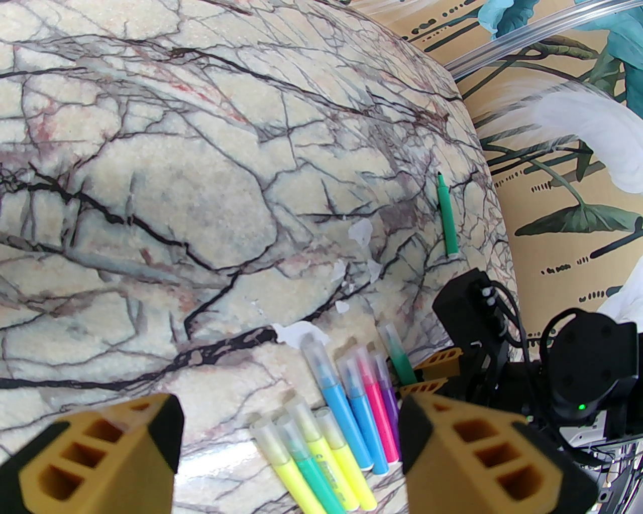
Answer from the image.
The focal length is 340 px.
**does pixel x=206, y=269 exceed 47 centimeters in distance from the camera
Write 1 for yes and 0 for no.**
0

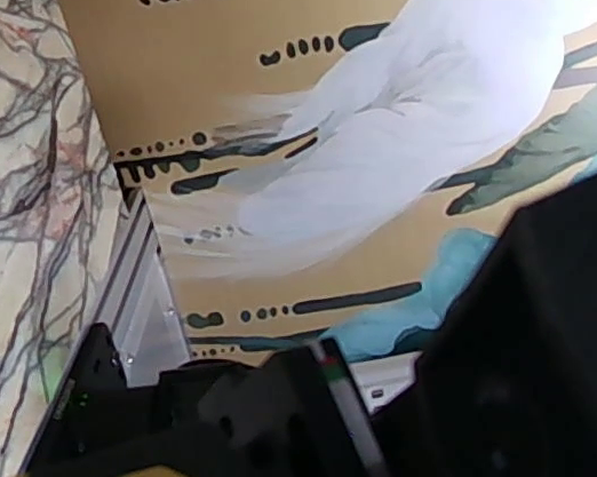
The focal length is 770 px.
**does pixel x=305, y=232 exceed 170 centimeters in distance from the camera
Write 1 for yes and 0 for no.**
0

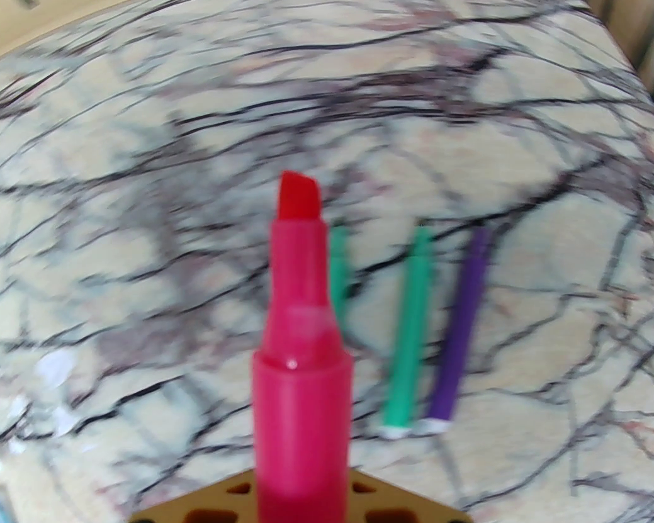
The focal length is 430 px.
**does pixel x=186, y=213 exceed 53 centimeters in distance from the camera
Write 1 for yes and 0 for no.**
0

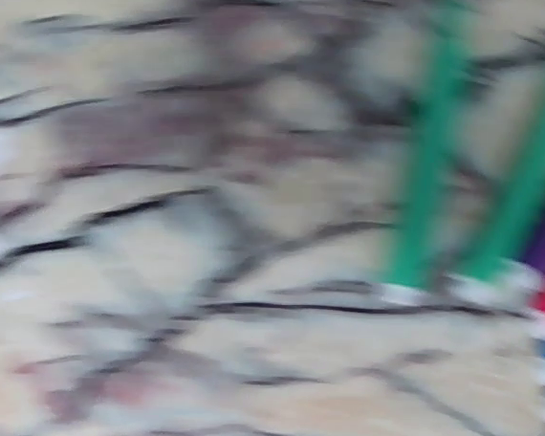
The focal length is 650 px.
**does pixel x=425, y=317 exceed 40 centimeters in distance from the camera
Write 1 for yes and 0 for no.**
0

